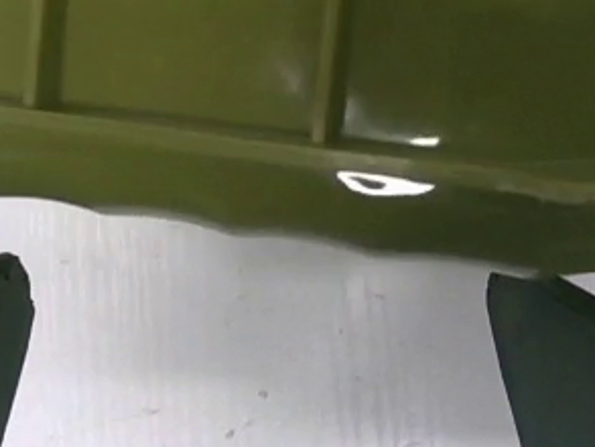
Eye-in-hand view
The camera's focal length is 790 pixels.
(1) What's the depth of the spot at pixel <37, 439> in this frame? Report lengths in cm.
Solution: approx. 25.8 centimetres
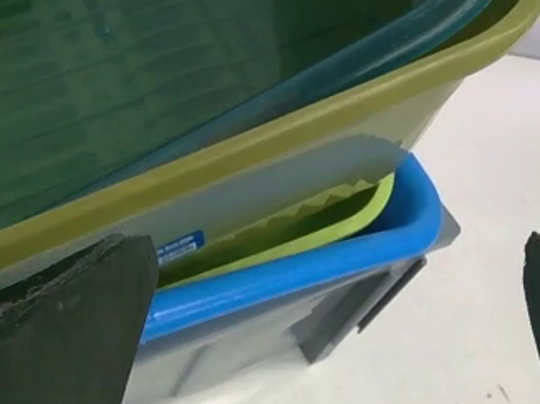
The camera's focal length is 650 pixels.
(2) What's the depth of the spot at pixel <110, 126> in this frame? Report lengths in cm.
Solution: approx. 35.5 centimetres
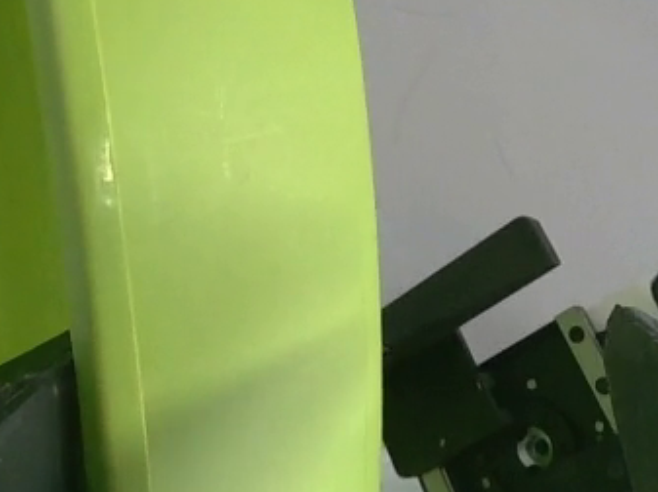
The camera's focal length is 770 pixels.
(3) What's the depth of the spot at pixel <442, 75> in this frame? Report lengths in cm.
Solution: approx. 72.3 centimetres
